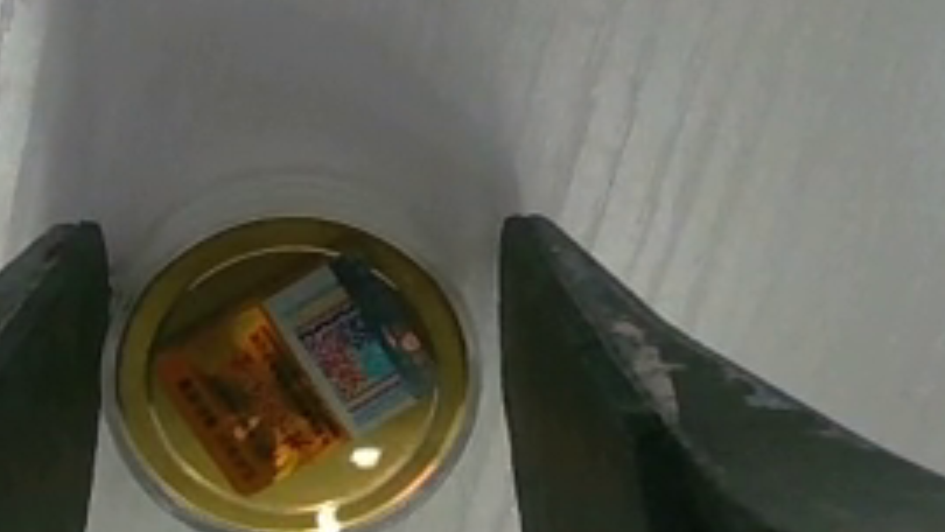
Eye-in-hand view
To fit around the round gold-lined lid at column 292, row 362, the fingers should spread 37 mm.
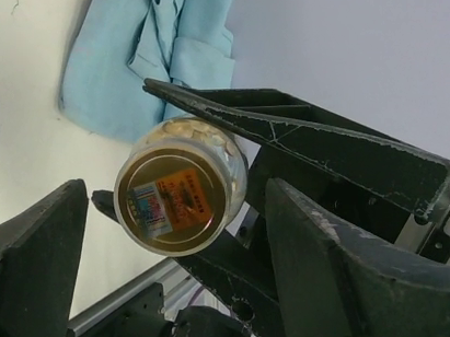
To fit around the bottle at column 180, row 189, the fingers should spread 41 mm.
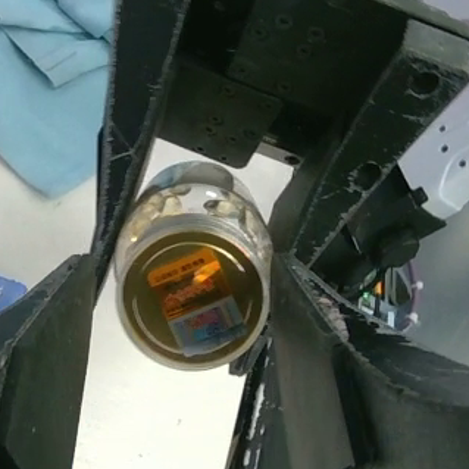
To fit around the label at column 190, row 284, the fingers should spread 18 mm.
